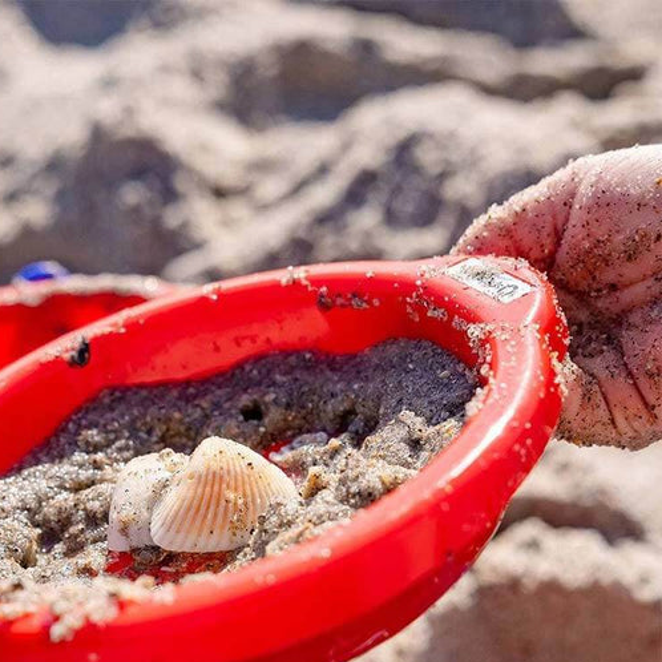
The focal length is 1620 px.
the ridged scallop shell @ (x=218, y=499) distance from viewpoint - 14.7 inches
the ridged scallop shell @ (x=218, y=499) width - 1.3 inches
